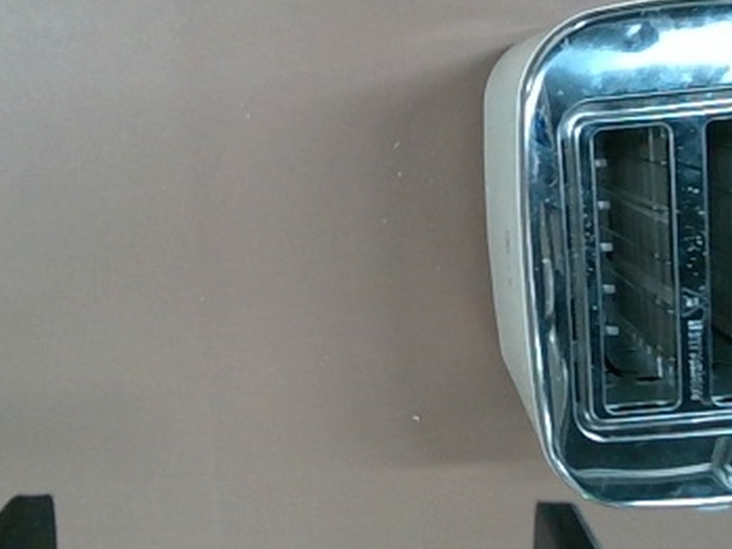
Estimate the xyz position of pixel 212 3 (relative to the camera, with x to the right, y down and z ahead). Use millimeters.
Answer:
(-104, -184, 538)

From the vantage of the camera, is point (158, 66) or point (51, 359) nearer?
point (158, 66)

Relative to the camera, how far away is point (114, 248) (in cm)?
57.5

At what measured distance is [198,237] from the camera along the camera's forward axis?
572mm

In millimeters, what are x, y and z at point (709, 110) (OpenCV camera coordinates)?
(157, -76, 368)

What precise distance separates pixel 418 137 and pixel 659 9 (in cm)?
21.5

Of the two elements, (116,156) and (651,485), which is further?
(116,156)

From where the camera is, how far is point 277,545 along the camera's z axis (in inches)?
24.36

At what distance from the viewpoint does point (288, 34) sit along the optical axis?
0.541 m

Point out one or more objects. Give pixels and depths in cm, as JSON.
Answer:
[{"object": "toaster", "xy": [686, 273], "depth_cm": 39.1}]

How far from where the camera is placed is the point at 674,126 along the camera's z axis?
371 mm

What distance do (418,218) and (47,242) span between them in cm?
26.5

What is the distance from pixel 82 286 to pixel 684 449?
408mm

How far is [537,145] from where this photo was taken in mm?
375

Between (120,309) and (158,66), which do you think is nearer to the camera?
(158,66)

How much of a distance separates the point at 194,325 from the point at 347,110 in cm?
18.9

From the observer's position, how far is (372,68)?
0.544 m

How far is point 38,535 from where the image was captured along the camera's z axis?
0.478 ft
